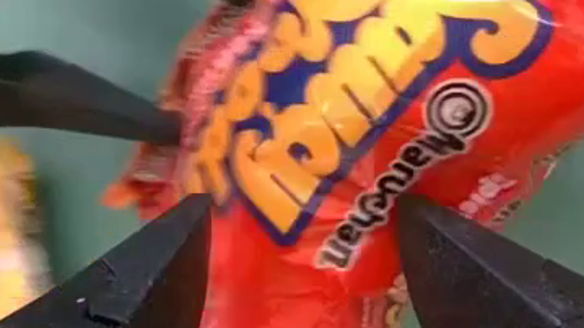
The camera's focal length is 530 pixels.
Prompt: distance from fingertips to the packet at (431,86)? Measure in metres.
Response: 0.036

